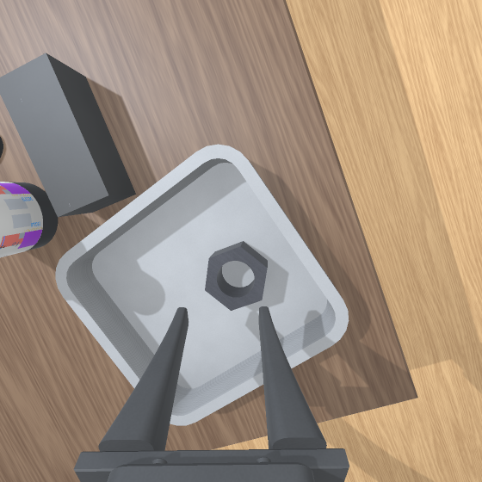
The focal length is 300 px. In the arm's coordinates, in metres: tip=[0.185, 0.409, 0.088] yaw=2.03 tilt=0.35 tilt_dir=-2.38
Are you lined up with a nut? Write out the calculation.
Nut: pixel (231, 292)
Where the gripper would land: (229, 299)
Gap right in the picture: about 0.000 m
Gap up in the picture: about 0.002 m
Picture right, in the arm's axes = (cos(yaw), sin(yaw)) = (cos(2.03), sin(2.03)) = (-0.443, 0.896)
Picture up, in the arm's axes = (-sin(yaw), cos(yaw)) = (-0.896, -0.443)
Move = gap right * picture right + gap up * picture up = 0.000 * (-0.443, 0.896) + 0.002 * (-0.896, -0.443) = (-0.002, -0.001) m
New position = tip + move = (0.185, 0.409) + (-0.002, -0.001) = (0.183, 0.408) m
Length of the move = sqrt((-0.002)^2 + (-0.001)^2) = 0.002 m
Lined up (within 0.02 m)? 0.002 < 0.02, so yes
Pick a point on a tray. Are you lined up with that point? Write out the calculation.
Tray: pixel (169, 271)
Where the gripper would land: (229, 299)
Gap right in the picture: about -0.047 m
Gap up in the picture: about 0.012 m
Picture right, in the arm's axes = (cos(yaw), sin(yaw)) = (cos(2.03), sin(2.03)) = (-0.443, 0.896)
Picture up, in the arm's axes = (-sin(yaw), cos(yaw)) = (-0.896, -0.443)
Move = gap right * picture right + gap up * picture up = -0.047 * (-0.443, 0.896) + 0.012 * (-0.896, -0.443) = (0.010, -0.047) m
New position = tip + move = (0.185, 0.409) + (0.010, -0.047) = (0.195, 0.362) m
Length of the move = sqrt(0.010^2 + (-0.047)^2) = 0.048 m
Lined up (within 0.02 m)? 0.048 >= 0.02, so no
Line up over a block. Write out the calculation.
Block: pixel (65, 136)
Where the gripper would land: (229, 299)
Gap right in the picture: about -0.094 m
Gap up in the picture: about 0.103 m
Picture right, in the arm's axes = (cos(yaw), sin(yaw)) = (cos(2.03), sin(2.03)) = (-0.443, 0.896)
Picture up, in the arm's axes = (-sin(yaw), cos(yaw)) = (-0.896, -0.443)
Move = gap right * picture right + gap up * picture up = -0.094 * (-0.443, 0.896) + 0.103 * (-0.896, -0.443) = (-0.051, -0.130) m
New position = tip + move = (0.185, 0.409) + (-0.051, -0.130) = (0.134, 0.279) m
Length of the move = sqrt((-0.051)^2 + (-0.130)^2) = 0.140 m
Lined up to begin with (within 0.02 m)? 0.140 >= 0.02, so no
